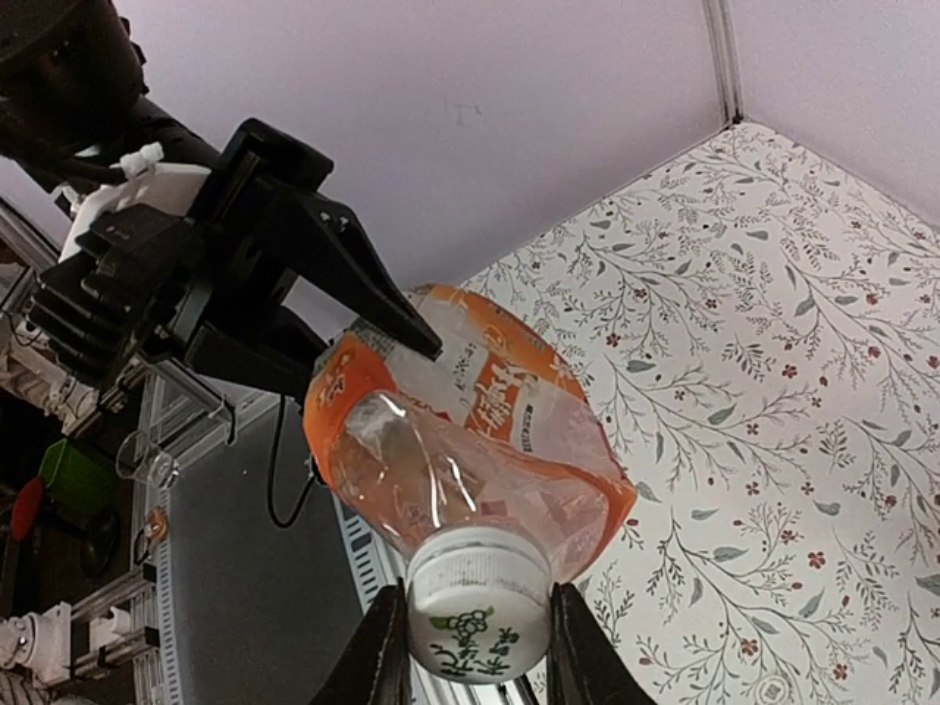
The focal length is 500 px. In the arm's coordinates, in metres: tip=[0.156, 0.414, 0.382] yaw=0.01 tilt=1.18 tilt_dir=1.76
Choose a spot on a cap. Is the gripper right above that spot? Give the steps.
Cap: pixel (478, 579)
Spot straight below the gripper: (478, 605)
Gap right in the image ~ 0.008 m
Gap up in the image ~ 0.001 m
Image right, in the arm's axes = (cos(yaw), sin(yaw)) = (cos(0.01), sin(0.01)) = (1.000, 0.010)
Image up, in the arm's axes = (-sin(yaw), cos(yaw)) = (-0.010, 1.000)
Move = gap right * image right + gap up * image up = 0.008 * (1.000, 0.010) + 0.001 * (-0.010, 1.000) = (0.008, 0.001) m
Target = tip + move = (0.156, 0.414) + (0.008, 0.001) = (0.164, 0.415) m
Distance to move = sqrt(0.008**2 + 0.001**2) = 0.008 m
Lined up (within 0.02 m)? 0.008 < 0.02, so yes
